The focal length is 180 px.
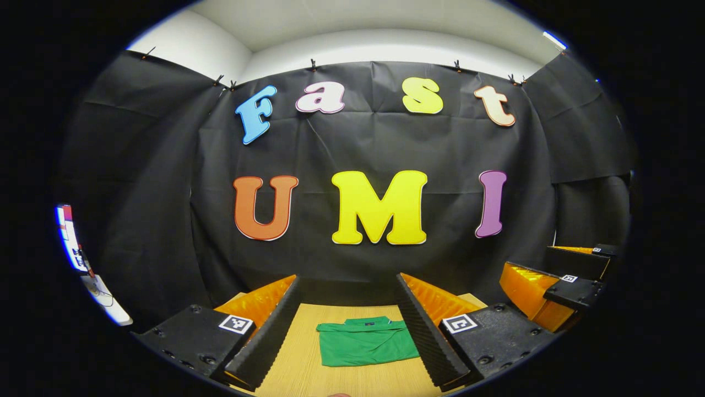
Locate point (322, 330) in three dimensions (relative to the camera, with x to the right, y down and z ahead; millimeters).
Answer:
(-99, 481, 431)

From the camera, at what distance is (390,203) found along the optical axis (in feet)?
1.94

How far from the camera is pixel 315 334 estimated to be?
0.41m

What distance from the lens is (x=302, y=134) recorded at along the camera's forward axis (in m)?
0.61

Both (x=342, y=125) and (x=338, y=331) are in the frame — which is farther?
(x=342, y=125)

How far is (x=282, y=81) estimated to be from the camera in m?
0.60

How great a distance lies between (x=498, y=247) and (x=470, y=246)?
0.14m

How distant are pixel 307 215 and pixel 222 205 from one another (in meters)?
0.40

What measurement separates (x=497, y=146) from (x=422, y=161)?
424mm

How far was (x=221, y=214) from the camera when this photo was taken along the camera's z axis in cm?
61.2

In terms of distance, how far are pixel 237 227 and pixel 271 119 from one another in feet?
1.74

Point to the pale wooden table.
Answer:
[352, 381]

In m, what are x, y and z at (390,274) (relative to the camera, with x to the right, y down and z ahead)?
(0.140, 0.304, 0.591)

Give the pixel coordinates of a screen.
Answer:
[69, 237]

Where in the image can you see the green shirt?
(366,349)

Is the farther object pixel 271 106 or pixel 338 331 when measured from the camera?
pixel 271 106

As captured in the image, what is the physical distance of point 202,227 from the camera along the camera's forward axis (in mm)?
591

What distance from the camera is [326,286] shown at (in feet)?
1.96

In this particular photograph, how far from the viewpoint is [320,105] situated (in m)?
0.61
